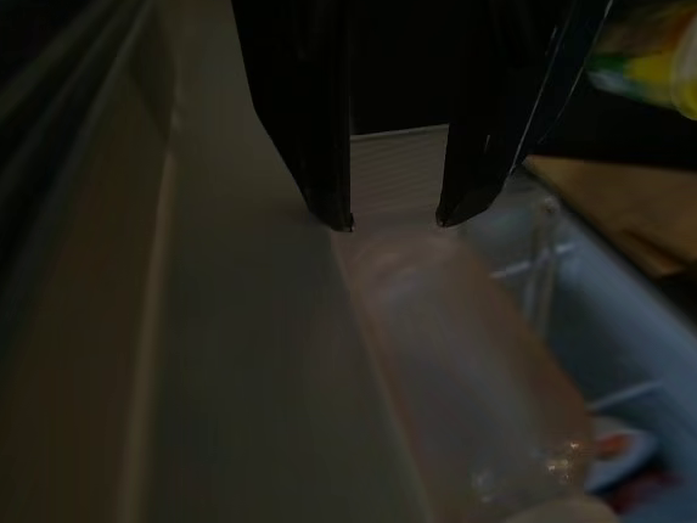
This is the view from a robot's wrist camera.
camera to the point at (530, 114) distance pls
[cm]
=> 7.2cm
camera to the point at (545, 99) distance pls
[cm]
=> 7.0cm
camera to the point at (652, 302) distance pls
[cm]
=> 65.8cm
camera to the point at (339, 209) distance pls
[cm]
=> 8.9cm
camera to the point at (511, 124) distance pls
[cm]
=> 7.4cm
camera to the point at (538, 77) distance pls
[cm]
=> 6.7cm
